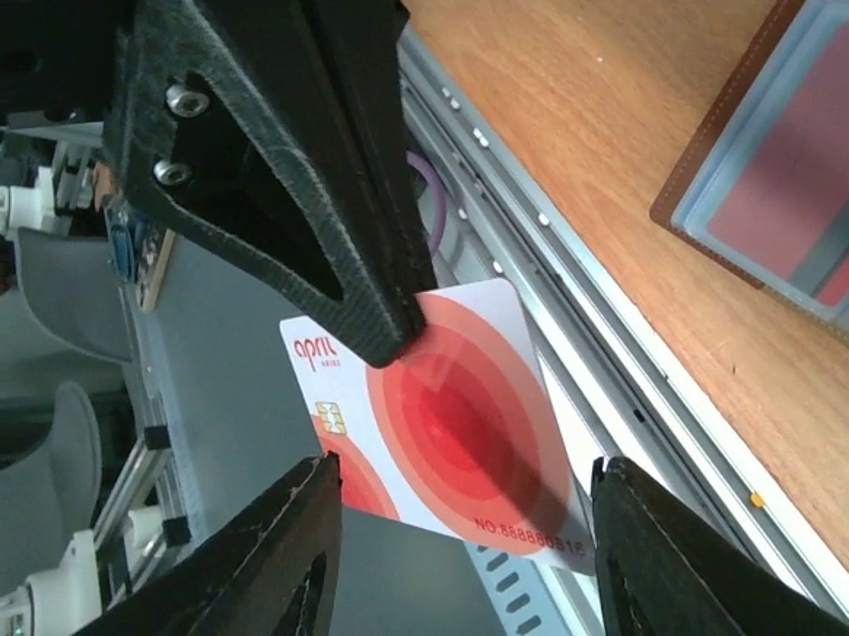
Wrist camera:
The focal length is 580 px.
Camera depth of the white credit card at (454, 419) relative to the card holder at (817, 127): closer.
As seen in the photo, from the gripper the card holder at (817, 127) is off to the right.
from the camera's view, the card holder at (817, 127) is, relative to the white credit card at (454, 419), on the right.
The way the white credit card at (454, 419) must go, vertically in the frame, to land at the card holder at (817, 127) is up.
